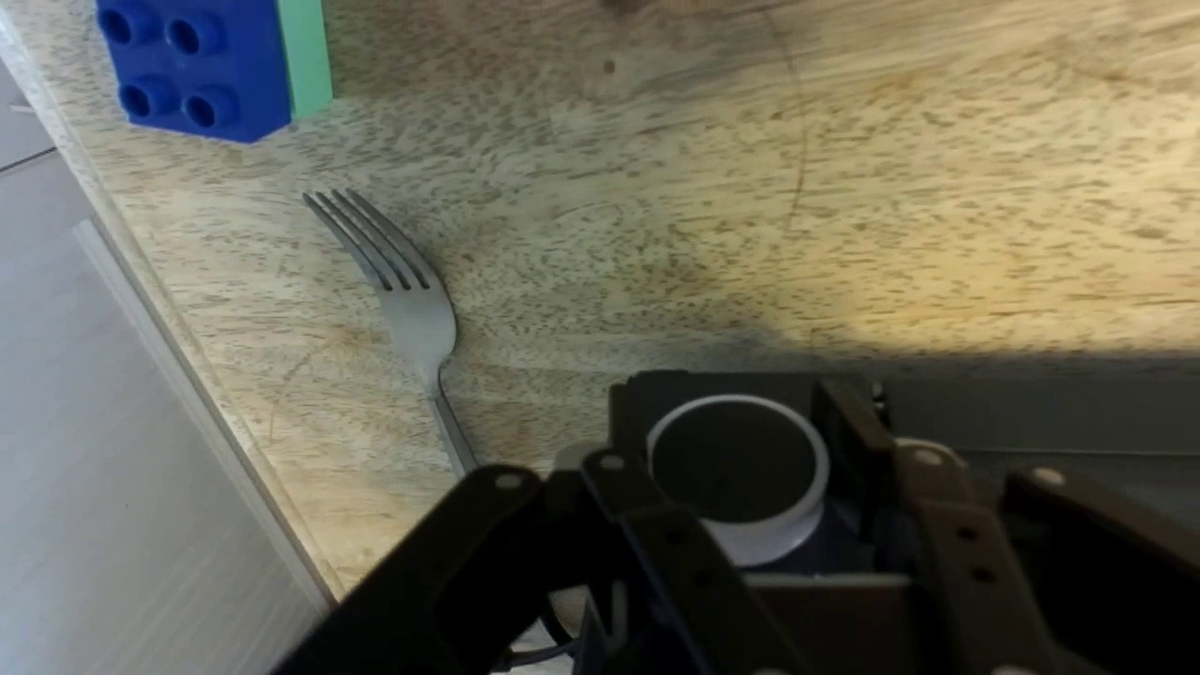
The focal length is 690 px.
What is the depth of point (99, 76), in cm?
21.2
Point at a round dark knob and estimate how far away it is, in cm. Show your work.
Pixel: (731, 460)
Edge pixels: (685, 402), (812, 535)
Size in the image = sqrt((812 - 685)**2 + (535 - 402)**2) = 184 px
Physical size ~ 4.4 cm
Distance = focal length * physical size / size in the image = 690 * 4.4 / 184 = 16.5 cm
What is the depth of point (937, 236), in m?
0.192
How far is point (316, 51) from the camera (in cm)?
18.8
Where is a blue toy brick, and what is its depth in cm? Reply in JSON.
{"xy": [199, 69], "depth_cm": 15.9}
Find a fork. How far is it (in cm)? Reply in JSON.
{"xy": [419, 323], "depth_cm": 24.4}
